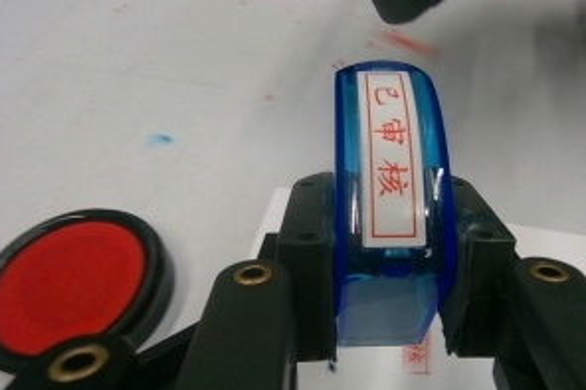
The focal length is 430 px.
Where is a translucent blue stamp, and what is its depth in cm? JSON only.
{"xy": [394, 220], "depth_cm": 9.0}
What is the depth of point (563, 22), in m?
0.272
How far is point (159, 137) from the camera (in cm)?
21.8
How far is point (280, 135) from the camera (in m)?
0.218
